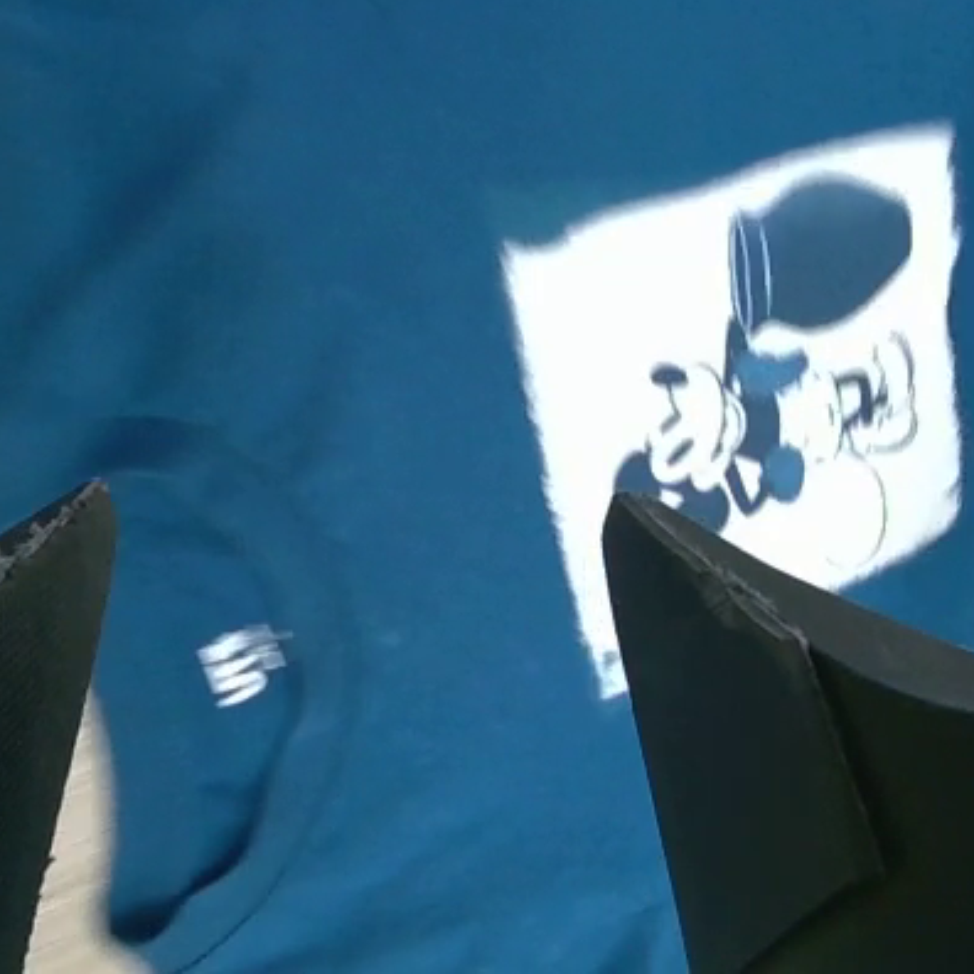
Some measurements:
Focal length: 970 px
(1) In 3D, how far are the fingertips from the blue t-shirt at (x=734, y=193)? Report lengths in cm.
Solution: I'd put it at 25.8 cm.
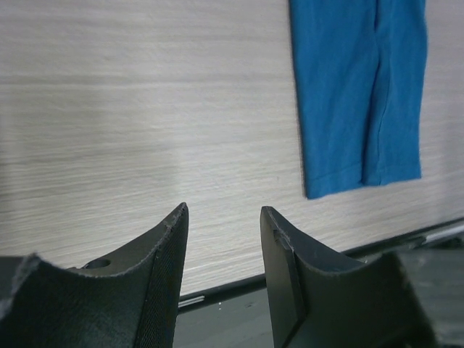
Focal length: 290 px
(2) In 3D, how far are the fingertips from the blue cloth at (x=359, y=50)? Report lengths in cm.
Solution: I'd put it at 31.8 cm.
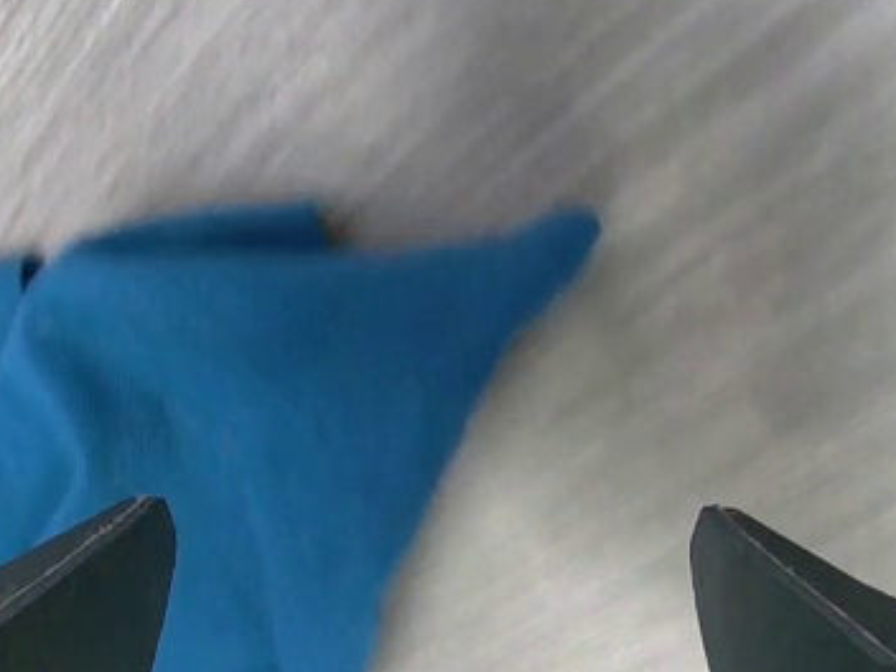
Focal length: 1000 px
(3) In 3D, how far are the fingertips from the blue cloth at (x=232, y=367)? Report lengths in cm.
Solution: I'd put it at 4.8 cm.
